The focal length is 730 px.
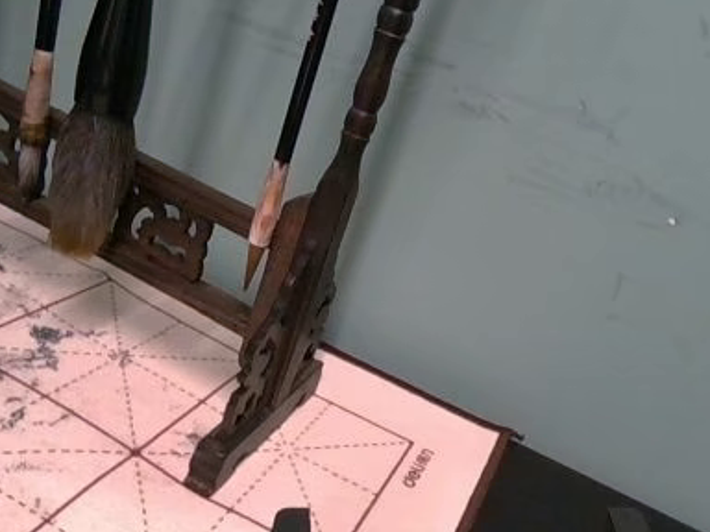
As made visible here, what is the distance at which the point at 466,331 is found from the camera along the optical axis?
0.413 m

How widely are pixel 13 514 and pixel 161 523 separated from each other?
0.171 ft

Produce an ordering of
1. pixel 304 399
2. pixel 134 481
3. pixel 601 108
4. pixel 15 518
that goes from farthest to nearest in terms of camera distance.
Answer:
1. pixel 304 399
2. pixel 601 108
3. pixel 134 481
4. pixel 15 518

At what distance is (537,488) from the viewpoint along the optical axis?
0.368 meters

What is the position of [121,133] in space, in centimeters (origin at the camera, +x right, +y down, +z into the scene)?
(-9.5, -5.4, 31.0)

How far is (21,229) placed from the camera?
0.446 m

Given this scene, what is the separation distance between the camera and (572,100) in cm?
35.9

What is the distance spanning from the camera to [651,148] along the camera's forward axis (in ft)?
1.152

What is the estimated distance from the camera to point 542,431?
413mm

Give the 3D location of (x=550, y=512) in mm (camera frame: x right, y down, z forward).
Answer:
(98, 125, 354)

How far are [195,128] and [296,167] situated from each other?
6.7 centimetres

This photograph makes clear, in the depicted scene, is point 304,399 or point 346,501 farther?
point 304,399

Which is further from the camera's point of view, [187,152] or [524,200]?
[187,152]

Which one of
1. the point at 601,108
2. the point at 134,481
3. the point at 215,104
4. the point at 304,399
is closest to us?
the point at 134,481

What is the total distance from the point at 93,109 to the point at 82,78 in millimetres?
12

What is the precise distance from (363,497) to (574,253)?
0.167 metres

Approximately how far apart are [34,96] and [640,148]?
0.920ft

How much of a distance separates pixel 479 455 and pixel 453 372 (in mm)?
58

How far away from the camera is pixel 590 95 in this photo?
1.165ft

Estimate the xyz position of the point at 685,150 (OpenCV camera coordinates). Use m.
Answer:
(0.162, -0.057, 0.346)

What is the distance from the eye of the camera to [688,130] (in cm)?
34.2

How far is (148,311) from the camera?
1.358 ft

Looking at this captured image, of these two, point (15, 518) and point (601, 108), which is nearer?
point (15, 518)
